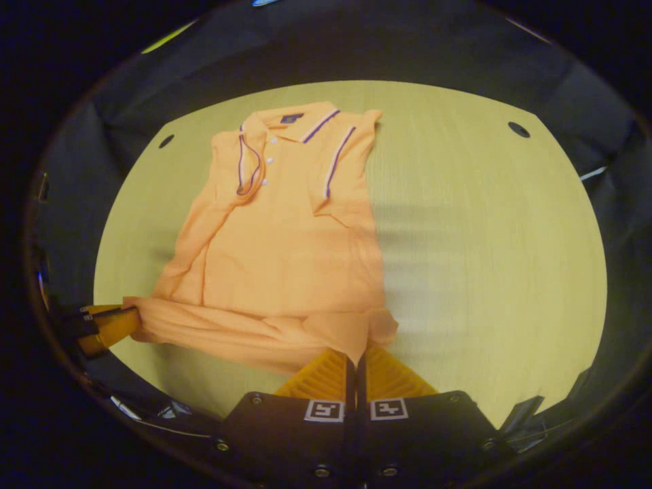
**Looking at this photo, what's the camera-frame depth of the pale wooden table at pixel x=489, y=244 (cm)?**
19.5 cm

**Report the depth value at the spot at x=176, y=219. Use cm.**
28.6 cm

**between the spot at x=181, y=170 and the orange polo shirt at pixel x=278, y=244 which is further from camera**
the spot at x=181, y=170

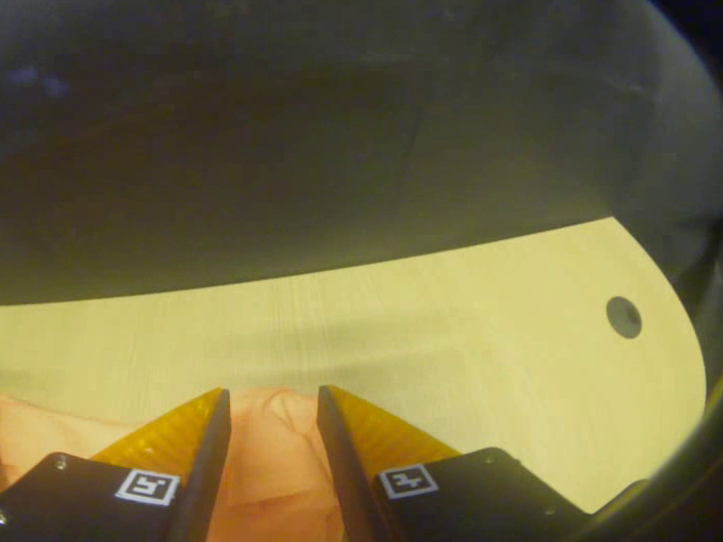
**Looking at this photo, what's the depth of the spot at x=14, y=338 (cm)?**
19.0 cm

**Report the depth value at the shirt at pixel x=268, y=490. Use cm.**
15.1 cm

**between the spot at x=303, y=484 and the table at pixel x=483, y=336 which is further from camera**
the table at pixel x=483, y=336

